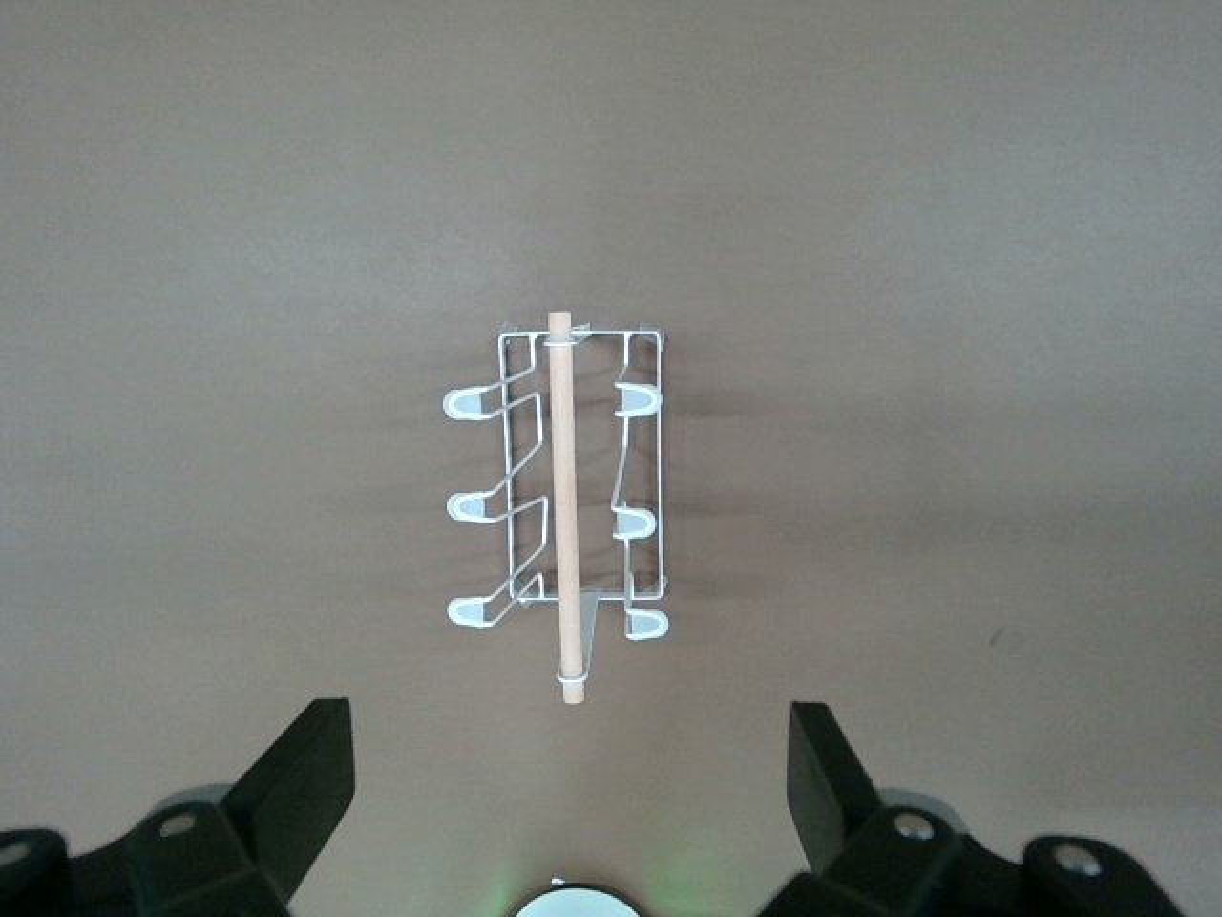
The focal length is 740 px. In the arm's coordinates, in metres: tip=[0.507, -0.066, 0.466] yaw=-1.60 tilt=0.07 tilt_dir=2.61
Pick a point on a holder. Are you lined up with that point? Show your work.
Holder: at (636, 522)
Spot straight below the gripper: (623, 459)
Gap right in the picture ~ 0.013 m
Gap up in the picture ~ -0.020 m
Picture right, in the arm's axes = (cos(yaw), sin(yaw)) = (cos(-1.60), sin(-1.60)) = (-0.029, -1.000)
Picture up, in the arm's axes = (-sin(yaw), cos(yaw)) = (1.000, -0.029)
Move = gap right * picture right + gap up * picture up = 0.013 * (-0.029, -1.000) + (-0.020) * (1.000, -0.029) = (-0.020, -0.012) m
Target = tip + move = (0.507, -0.066) + (-0.020, -0.012) = (0.487, -0.078) m
Distance to move = sqrt((-0.020)**2 + (-0.012)**2) = 0.023 m
Lined up (within 0.02 m)? 0.023 >= 0.02, so no
